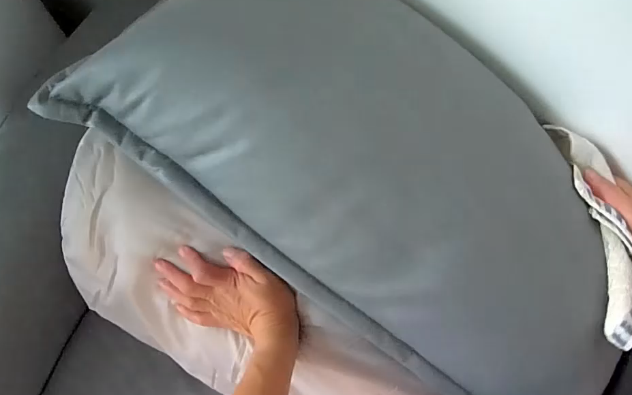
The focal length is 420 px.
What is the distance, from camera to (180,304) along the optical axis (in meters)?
0.443

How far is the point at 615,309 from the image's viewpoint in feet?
0.854

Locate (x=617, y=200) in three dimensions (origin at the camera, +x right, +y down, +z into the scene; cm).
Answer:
(25.5, -0.8, 29.2)

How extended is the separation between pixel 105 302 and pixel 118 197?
0.545ft

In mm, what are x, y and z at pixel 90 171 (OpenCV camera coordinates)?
(-249, -37, 418)

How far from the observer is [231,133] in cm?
28.0

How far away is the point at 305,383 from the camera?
0.435m

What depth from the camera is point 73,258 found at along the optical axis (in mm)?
474

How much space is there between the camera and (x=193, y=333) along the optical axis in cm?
45.9

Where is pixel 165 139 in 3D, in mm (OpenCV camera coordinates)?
(-113, -46, 301)

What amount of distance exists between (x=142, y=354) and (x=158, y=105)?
0.567 meters

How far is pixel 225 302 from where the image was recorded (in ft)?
1.389

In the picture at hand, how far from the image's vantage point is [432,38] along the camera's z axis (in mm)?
321

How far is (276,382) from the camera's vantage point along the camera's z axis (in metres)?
0.361
